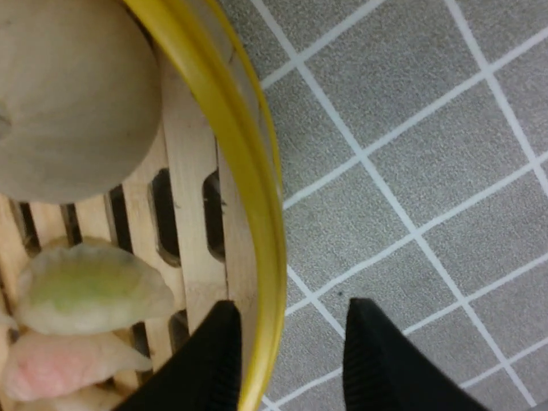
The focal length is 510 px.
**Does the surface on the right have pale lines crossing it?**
Yes, it does.

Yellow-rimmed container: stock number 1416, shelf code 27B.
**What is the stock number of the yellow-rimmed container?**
1416

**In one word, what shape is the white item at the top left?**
Round

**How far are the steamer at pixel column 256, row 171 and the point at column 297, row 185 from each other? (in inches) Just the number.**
2.3

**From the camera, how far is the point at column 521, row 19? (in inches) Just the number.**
5.6

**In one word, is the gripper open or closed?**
Open

